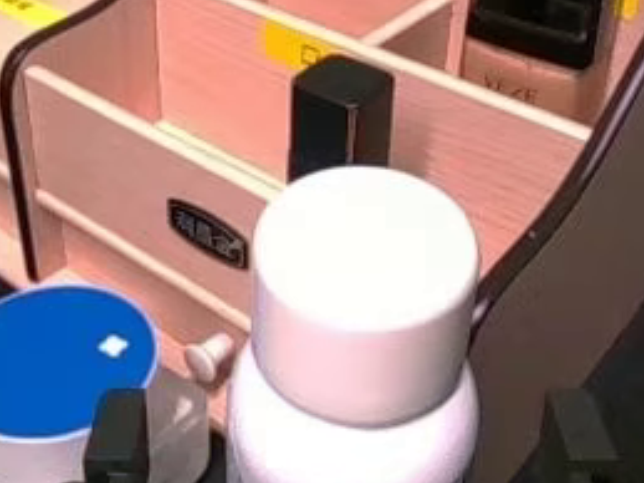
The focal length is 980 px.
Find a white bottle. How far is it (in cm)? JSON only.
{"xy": [351, 394], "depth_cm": 14.5}
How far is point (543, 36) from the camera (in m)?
0.28
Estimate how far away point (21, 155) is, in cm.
31.1
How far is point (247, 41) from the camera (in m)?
0.31
